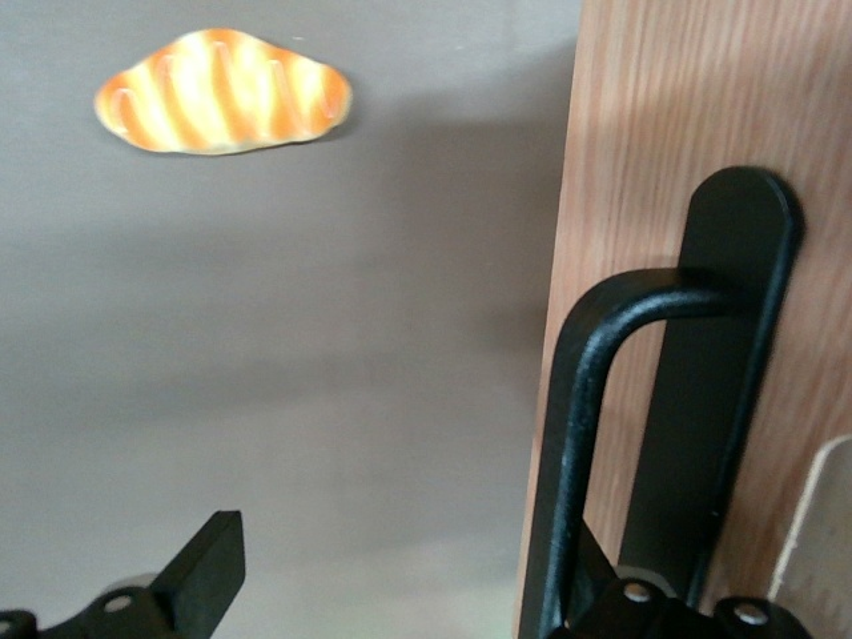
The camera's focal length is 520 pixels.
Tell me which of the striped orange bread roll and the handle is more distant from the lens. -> striped orange bread roll
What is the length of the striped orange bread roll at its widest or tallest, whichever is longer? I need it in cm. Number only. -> 13.5
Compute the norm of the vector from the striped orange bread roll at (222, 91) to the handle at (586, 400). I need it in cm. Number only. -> 26.1
